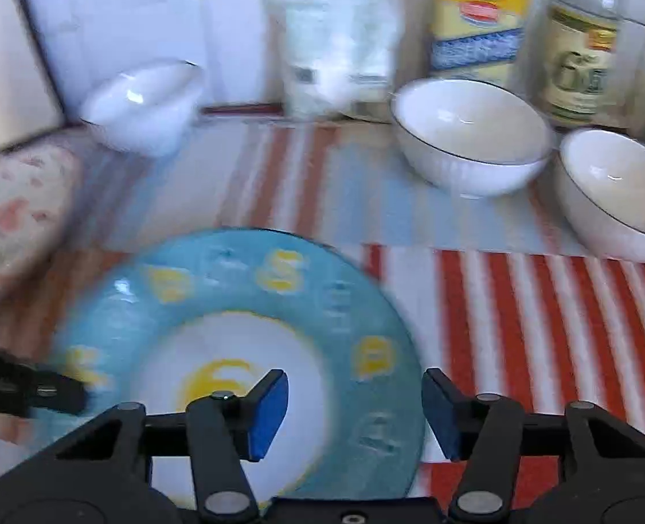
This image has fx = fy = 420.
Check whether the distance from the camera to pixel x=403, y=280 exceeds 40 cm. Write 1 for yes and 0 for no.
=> 0
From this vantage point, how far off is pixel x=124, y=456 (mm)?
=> Approximately 68 mm
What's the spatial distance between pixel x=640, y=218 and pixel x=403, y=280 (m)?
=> Approximately 0.198 m
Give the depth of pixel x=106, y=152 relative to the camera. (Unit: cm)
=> Approximately 39.5 cm
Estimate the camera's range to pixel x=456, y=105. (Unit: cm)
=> Approximately 32.1 cm
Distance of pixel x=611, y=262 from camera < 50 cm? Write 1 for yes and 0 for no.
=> 1
